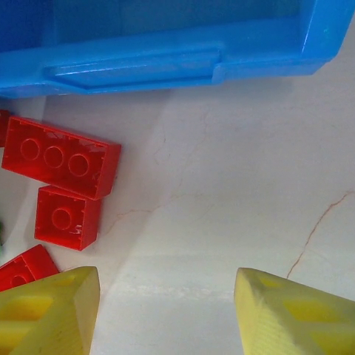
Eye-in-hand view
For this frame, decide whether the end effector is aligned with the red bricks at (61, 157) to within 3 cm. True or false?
False.
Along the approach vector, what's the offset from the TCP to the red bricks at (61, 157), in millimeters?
83 mm.
